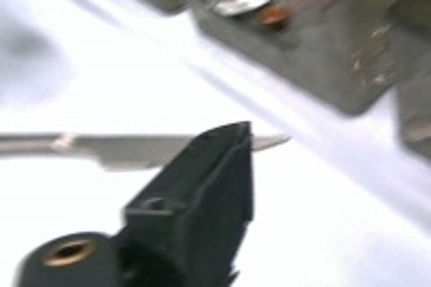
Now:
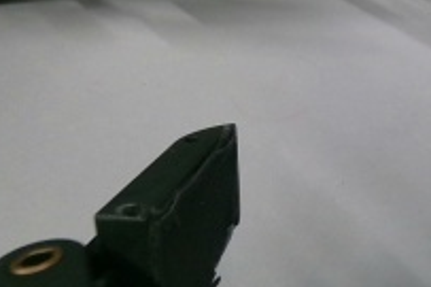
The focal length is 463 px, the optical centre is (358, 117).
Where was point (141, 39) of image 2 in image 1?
[79, 175]
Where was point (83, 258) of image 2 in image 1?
on the gripper
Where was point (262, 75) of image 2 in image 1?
hidden
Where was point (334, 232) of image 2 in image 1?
out of view
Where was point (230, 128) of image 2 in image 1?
on the gripper
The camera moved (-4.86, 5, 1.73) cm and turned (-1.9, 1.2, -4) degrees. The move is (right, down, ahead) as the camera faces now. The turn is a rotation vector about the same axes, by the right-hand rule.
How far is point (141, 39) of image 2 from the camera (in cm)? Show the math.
Match in image 1: (79, 175)
Lens distortion: small
Corrected for the turn = (79, 175) rotated by (1.9, -1.2, 4) degrees = (64, 140)
Parallax in y = 140 − 39 = 101 px
Pixels from centre = 140 − 117 = 23 px
Depth = (focal length × move down − pixels from centre × move ahead) / parallax = (463 × 5 − 23 × 1.73) / 101 = (2315 − 39.79) / 101 = 2275.21 / 101 = 22.5 cm
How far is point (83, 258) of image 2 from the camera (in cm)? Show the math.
Match in image 1: it moves with the camera, so can't triangulate
Estimated depth ≈ 6.1 cm
